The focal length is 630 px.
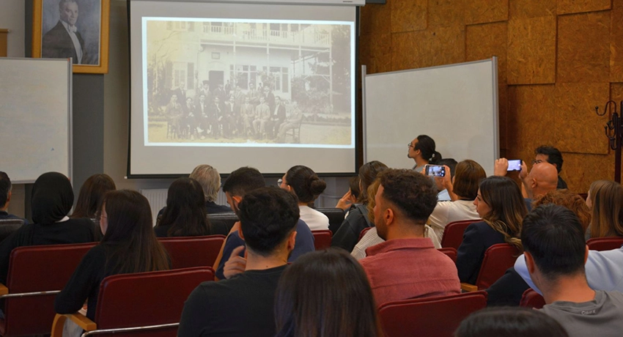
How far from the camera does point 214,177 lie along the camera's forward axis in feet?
13.6

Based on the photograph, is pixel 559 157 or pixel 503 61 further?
pixel 503 61

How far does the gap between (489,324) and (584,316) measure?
74 cm

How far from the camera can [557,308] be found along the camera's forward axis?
1.46 meters

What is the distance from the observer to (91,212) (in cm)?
377

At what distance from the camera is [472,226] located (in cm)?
301

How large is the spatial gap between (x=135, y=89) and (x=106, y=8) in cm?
88

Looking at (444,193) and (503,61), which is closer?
(444,193)

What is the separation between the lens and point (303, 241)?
2.65m

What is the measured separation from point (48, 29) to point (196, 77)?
62.1 inches

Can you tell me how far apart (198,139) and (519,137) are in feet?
11.2

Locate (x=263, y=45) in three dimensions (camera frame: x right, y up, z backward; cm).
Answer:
(-54, 139, -714)

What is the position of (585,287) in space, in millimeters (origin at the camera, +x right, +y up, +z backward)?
(677, -294, -1558)

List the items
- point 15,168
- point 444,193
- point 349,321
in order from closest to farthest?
point 349,321 → point 444,193 → point 15,168

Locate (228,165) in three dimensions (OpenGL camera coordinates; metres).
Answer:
(-0.93, 0.04, -7.09)

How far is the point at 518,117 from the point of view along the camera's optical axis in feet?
20.3

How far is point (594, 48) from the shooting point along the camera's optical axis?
18.1ft

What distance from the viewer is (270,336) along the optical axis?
1.69 meters

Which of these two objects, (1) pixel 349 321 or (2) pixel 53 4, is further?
(2) pixel 53 4

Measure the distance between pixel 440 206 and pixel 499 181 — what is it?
2.54ft

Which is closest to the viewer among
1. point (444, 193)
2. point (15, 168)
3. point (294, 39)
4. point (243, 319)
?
point (243, 319)

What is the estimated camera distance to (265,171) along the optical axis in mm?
7133

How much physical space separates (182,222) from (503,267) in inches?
63.6
